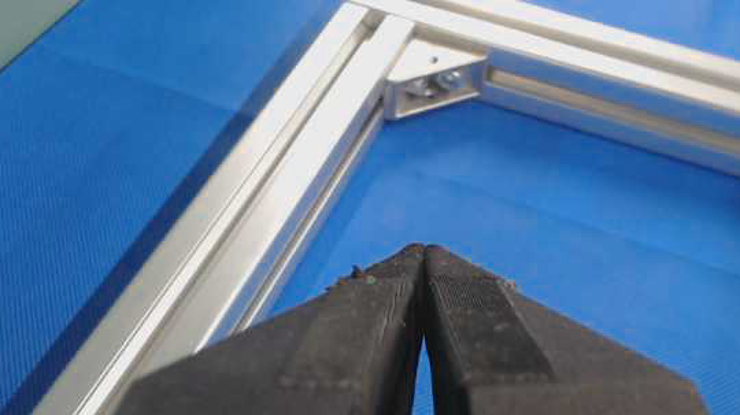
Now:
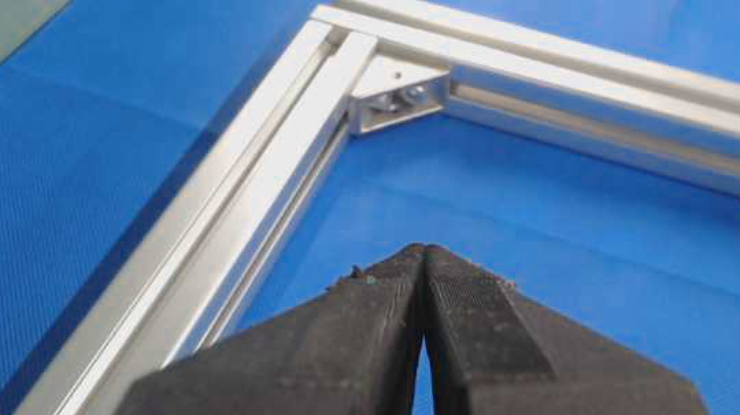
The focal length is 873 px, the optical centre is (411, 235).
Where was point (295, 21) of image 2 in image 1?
[330, 2]
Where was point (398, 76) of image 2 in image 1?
[434, 60]
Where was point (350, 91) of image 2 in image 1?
[385, 75]
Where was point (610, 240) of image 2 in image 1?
[648, 231]
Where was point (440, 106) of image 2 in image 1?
[476, 92]
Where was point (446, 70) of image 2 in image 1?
[483, 55]
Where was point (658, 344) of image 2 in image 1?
[696, 338]
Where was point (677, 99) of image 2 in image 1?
[719, 89]
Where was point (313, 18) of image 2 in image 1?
[348, 1]
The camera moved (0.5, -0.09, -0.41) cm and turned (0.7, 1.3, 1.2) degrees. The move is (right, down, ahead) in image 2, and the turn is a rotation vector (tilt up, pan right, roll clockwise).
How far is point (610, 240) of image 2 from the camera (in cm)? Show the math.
Same point in image 1: (648, 231)
Lens distortion: small
Corrected for the turn = (648, 231) rotated by (-0.7, -1.3, -1.2) degrees = (627, 237)
Shift in x = 627 - 610 = 17 px
Pixels from centre = 627 - 411 = 216 px
Depth = (focal length · move right - pixels from centre · move ahead) / shift = (873 · 0.5 - 216 · (-0.41)) / 17 = (436.5 - (-88.56)) / 17 = 525.06 / 17 = 30.9 cm
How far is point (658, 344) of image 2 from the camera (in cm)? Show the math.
Same point in image 1: (696, 338)
Lens distortion: small
Corrected for the turn = (696, 338) rotated by (-0.7, -1.3, -1.2) degrees = (677, 342)
Shift in x = 677 - 658 = 19 px
Pixels from centre = 677 - 411 = 266 px
Depth = (focal length · move right - pixels from centre · move ahead) / shift = (873 · 0.5 - 266 · (-0.41)) / 19 = (436.5 - (-109.06)) / 19 = 545.56 / 19 = 28.7 cm
